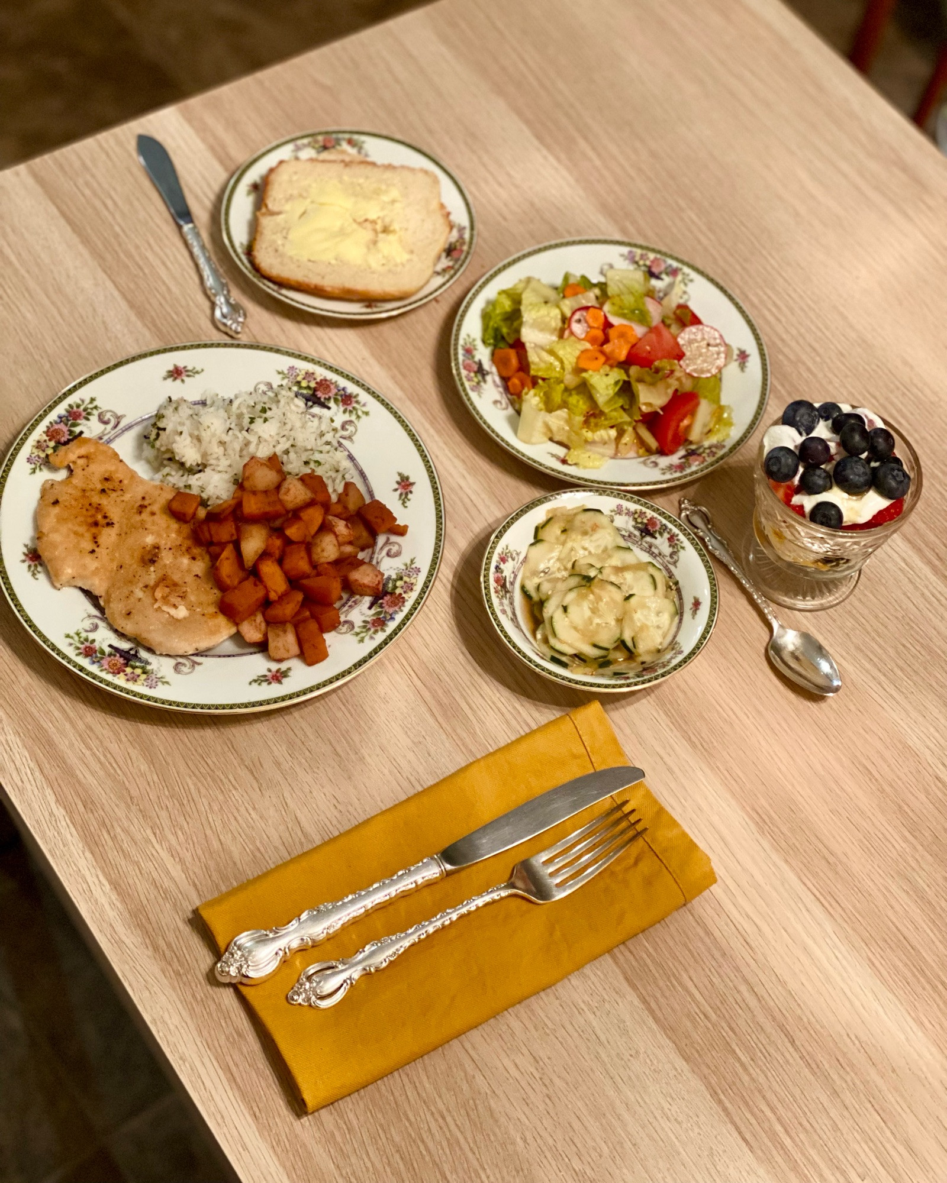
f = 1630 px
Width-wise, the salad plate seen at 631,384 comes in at 19.0 centimetres.
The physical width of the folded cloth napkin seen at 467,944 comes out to 11.5 centimetres.
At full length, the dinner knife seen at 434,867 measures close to 23.4 centimetres.
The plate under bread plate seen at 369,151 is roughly 16.1 centimetres across.
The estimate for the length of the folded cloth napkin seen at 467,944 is 22.8 centimetres.
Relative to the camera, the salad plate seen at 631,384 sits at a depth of 96.4 centimetres.
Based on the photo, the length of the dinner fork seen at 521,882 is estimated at 20.0 centimetres.
